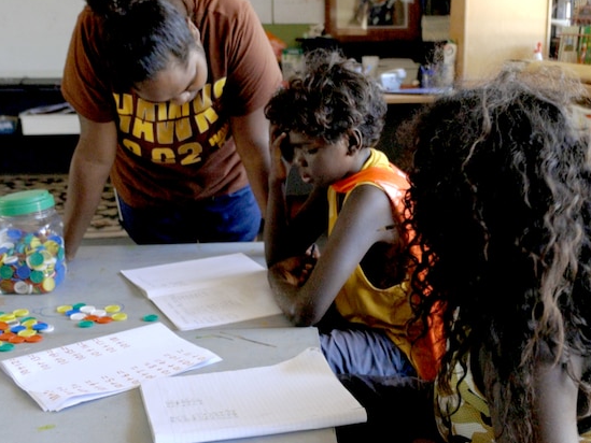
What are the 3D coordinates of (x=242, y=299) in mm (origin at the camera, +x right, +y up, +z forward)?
(-96, -143, 1413)

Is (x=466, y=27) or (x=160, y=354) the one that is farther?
(x=466, y=27)

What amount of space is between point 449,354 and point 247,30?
978mm

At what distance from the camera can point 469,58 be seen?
3.60 metres

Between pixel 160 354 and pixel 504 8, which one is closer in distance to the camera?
pixel 160 354

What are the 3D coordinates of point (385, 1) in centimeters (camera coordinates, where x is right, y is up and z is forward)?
(53, 129, 458)

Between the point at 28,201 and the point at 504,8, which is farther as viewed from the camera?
the point at 504,8

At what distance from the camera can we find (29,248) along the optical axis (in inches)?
57.2

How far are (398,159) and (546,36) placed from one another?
110 inches

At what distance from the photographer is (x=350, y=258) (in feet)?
4.43

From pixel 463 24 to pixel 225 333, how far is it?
8.92ft

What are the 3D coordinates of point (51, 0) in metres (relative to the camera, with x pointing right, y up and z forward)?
(-1.44, 1.30, 4.59)

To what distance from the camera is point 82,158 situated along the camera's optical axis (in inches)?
69.8

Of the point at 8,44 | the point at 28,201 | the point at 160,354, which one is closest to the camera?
the point at 160,354

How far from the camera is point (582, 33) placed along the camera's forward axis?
3233 mm

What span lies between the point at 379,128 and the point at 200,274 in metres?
0.47

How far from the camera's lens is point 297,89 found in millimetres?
1520

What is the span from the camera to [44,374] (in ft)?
3.62

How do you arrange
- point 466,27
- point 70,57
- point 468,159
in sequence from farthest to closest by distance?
point 466,27 > point 70,57 > point 468,159

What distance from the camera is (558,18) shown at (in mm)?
3726

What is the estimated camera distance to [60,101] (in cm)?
472

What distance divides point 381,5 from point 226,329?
3661 millimetres

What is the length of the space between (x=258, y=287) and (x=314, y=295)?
0.20m
